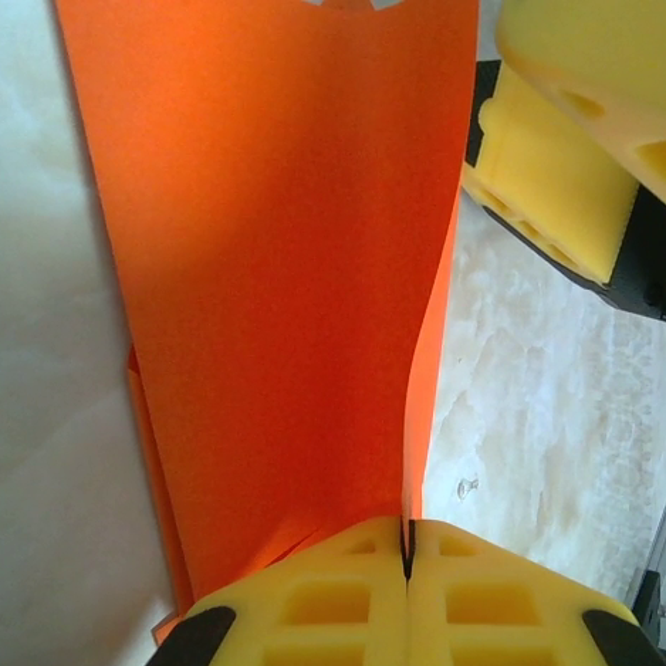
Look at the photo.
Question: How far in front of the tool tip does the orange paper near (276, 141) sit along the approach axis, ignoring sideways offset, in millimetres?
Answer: roughly 37 mm

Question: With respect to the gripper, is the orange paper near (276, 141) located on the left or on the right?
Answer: left

